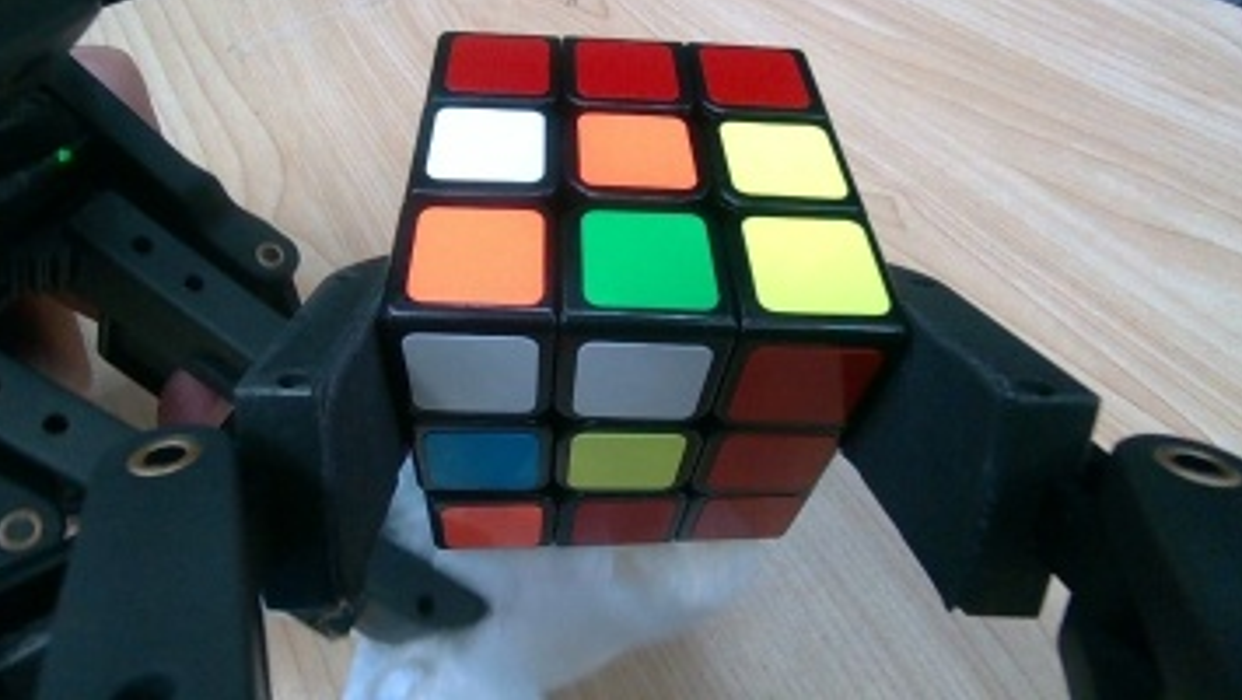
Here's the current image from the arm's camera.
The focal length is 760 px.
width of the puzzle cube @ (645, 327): 0.048 meters
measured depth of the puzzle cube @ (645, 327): 0.070 meters
